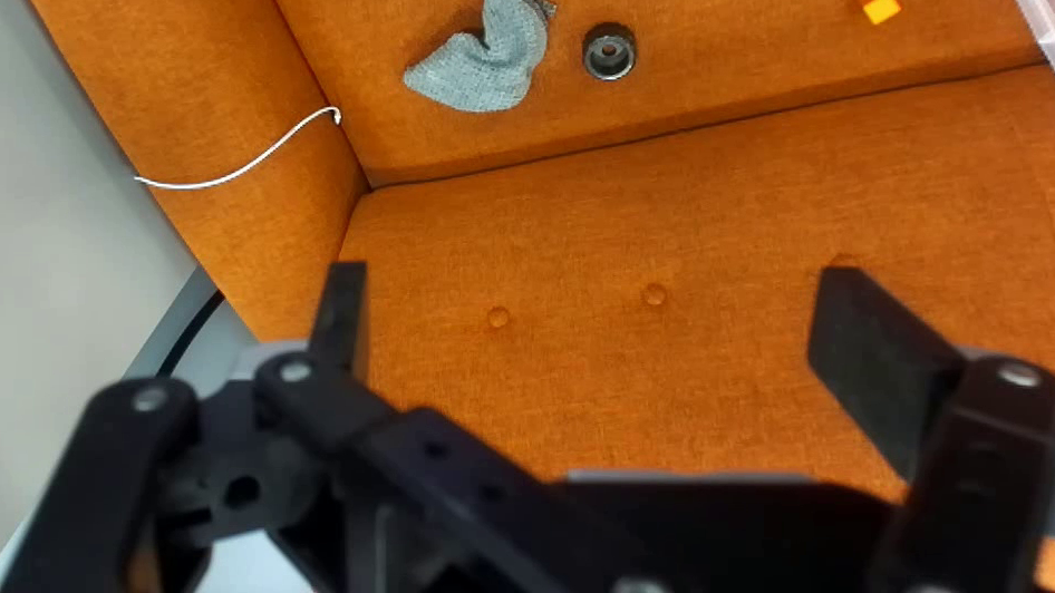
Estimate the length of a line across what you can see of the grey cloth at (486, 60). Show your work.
True span ≈ 16.5 cm
Opposite edges: (445, 104), (545, 1)
Span in the image = sqrt((545 - 445)^2 + (104 - 1)^2) = 144 px
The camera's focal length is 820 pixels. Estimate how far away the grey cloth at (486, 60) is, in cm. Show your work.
Distance from the camera = focal length * true span / span in the image = 820 * 16.5 / 144 = 94.0 cm
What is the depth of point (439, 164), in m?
1.10
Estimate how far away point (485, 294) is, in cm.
94.1
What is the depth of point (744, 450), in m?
0.76
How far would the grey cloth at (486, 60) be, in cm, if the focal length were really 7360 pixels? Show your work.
Distance from the camera = focal length * true span / span in the image = 7360 * 16.5 / 144 = 843.3 cm
